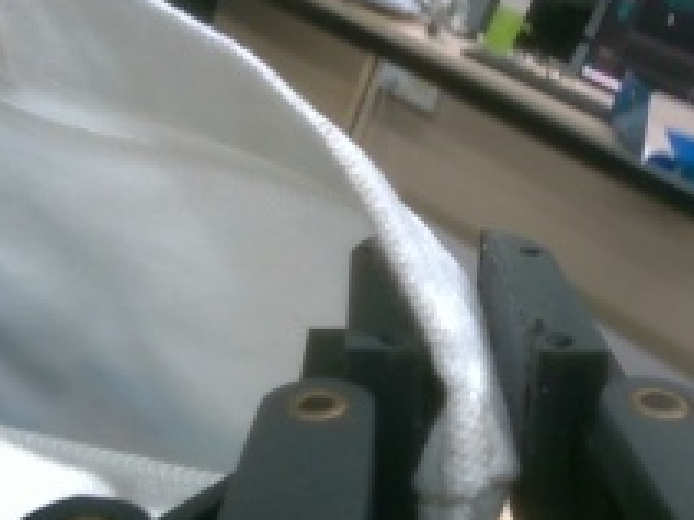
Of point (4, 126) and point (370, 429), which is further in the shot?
point (4, 126)

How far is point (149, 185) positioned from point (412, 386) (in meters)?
0.098

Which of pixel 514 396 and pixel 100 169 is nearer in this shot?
pixel 514 396

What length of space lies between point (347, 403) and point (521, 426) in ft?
0.068

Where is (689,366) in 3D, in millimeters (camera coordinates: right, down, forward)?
(764, 239, 1563)

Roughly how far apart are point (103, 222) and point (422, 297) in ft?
0.328

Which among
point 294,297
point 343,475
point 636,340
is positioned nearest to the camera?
point 343,475

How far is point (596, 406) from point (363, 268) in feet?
0.115

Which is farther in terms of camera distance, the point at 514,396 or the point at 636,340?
the point at 636,340

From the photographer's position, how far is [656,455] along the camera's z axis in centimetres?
6.3

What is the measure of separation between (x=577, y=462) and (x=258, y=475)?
0.036m

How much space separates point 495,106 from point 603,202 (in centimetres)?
33.9

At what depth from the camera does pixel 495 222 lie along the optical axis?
5.768 ft

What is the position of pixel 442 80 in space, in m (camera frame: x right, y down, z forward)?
(0.228, -0.425, 1.676)

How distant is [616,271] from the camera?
1605mm

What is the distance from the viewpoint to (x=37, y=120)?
164mm

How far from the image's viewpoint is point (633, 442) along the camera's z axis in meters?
0.065

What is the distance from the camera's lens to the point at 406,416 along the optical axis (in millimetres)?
81

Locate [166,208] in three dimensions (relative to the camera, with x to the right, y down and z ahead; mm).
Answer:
(-40, -11, 158)

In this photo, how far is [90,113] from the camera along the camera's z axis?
0.160 meters

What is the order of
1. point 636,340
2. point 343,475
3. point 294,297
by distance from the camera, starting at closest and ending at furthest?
point 343,475 < point 294,297 < point 636,340

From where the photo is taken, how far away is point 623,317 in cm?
162.8

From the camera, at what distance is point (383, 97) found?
1850mm
